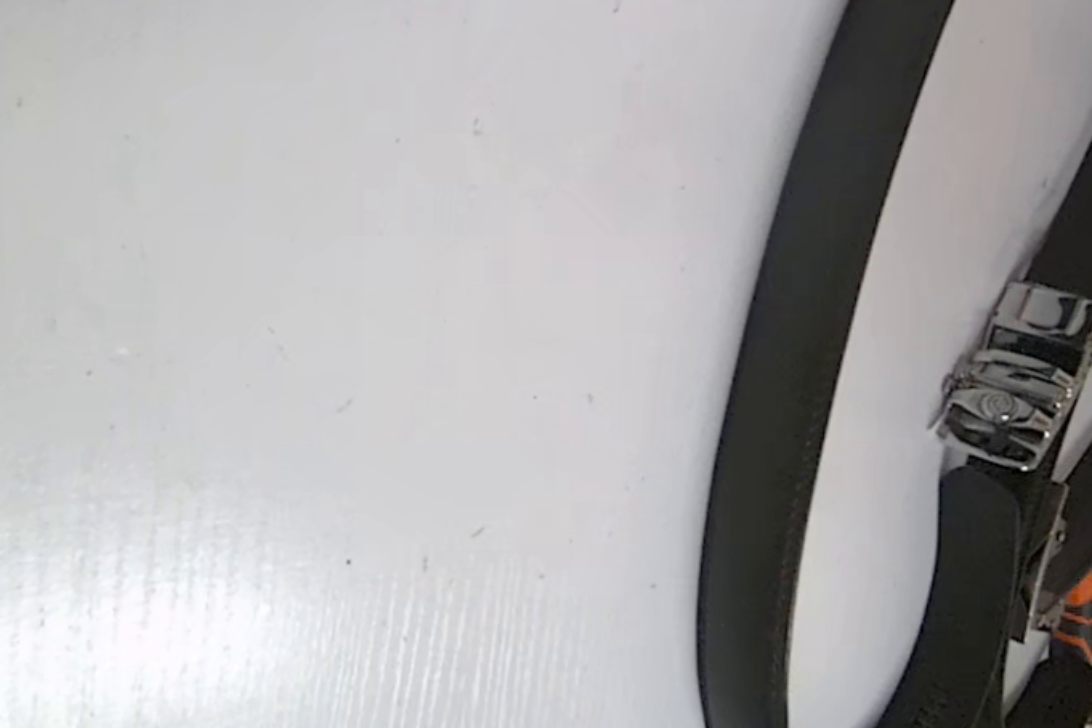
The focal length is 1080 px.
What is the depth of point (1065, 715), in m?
0.567
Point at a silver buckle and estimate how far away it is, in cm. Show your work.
Location: (1017, 380)
Opposite edges: (984, 460), (1051, 290)
Span in the image = sqrt((1051 - 984)^2 + (460 - 290)^2) = 183 px
True span ≈ 7.6 cm
Distance = focal length * true span / span in the image = 1080 * 7.6 / 183 = 44.9 cm
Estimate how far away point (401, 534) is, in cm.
26.1
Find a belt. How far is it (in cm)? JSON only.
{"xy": [1028, 533], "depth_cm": 44.7}
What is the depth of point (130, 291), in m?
0.203
